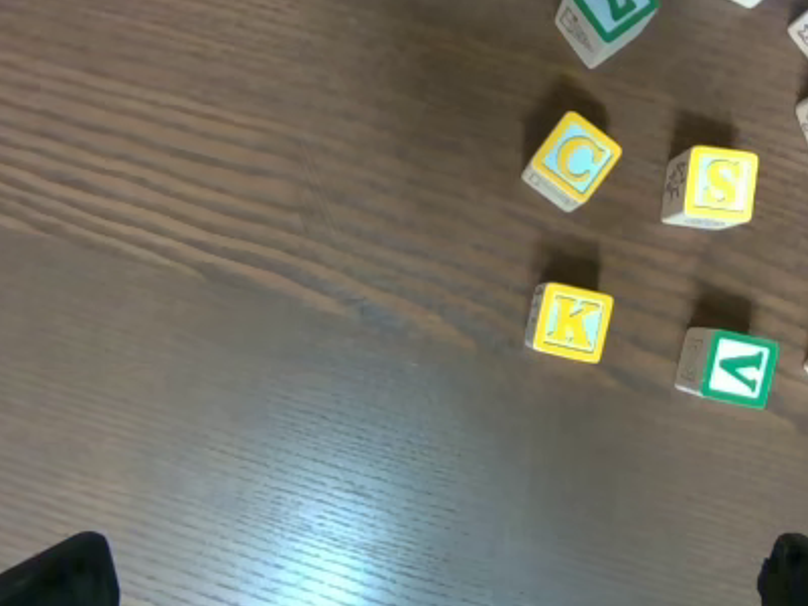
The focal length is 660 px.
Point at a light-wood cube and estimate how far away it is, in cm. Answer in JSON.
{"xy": [708, 194], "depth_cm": 28.3}
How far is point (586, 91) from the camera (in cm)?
31.0
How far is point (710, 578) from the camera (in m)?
0.322
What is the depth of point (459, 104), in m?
0.310
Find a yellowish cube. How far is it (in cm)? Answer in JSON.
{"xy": [570, 318], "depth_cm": 28.5}
